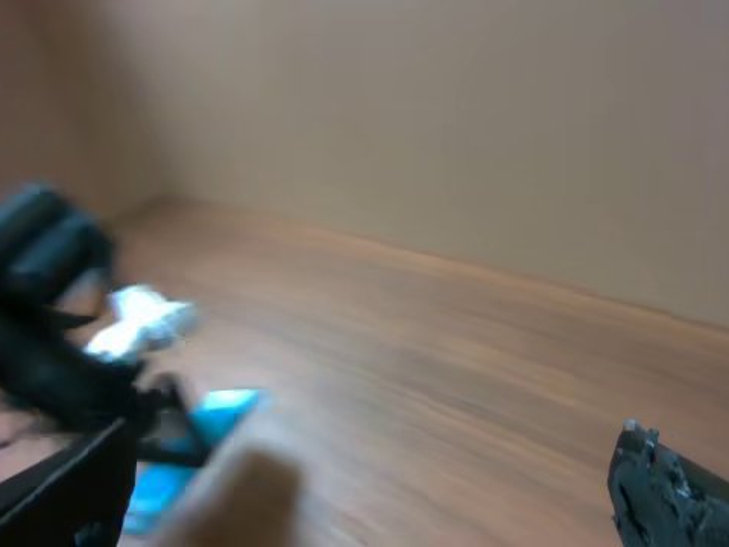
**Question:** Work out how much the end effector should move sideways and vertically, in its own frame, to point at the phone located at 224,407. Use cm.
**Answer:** Left 12.1cm; down 18.7cm.

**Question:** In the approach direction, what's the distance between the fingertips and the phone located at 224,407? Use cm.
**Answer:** 23.6cm.

